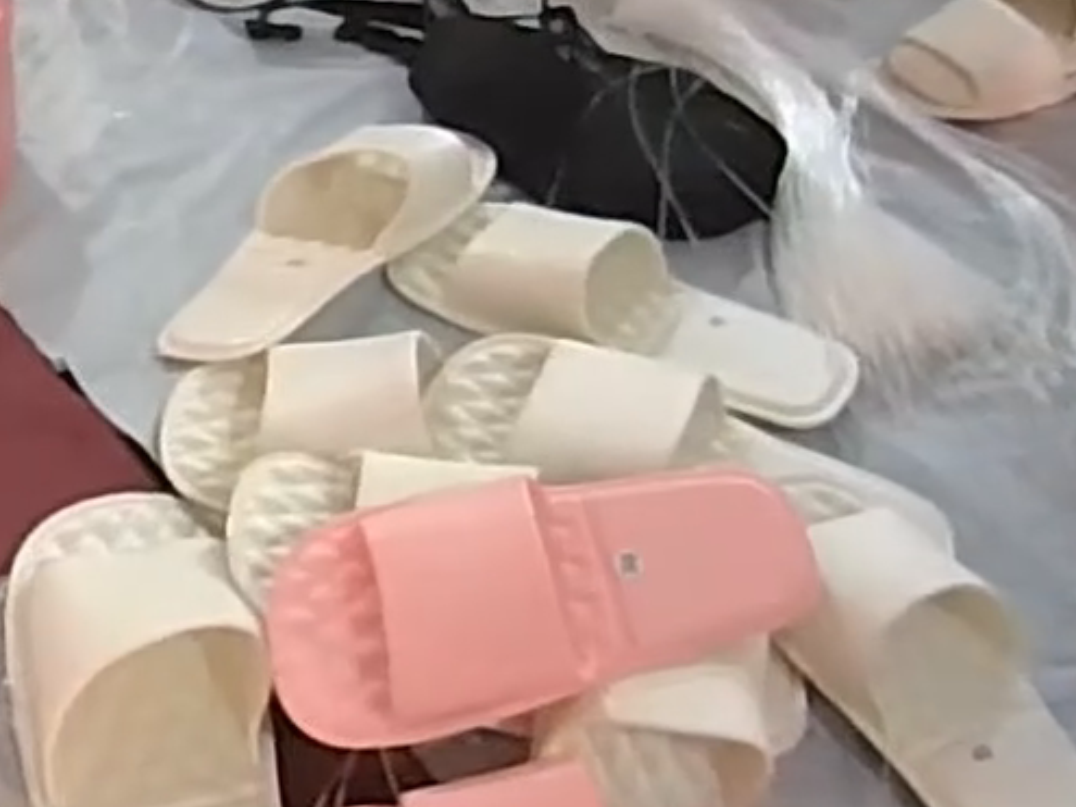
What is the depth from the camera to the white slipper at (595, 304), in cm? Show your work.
Opposite edges: (399, 257), (853, 396)
Physical size across the view: about 27.3 cm
Size in the image = sqrt((853 - 399)^2 + (396 - 257)^2) = 475 px
Focal length: about 1490 px
Depth = focal length * physical size / size in the image = 1490 * 27.3 / 475 = 85.6 cm
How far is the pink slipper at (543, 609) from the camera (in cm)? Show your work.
Opposite edges: (270, 655), (806, 532)
Physical size across the view: about 23.5 cm
Size in the image = sqrt((806 - 270)^2 + (655 - 532)^2) = 550 px
Depth = focal length * physical size / size in the image = 1490 * 23.5 / 550 = 63.7 cm
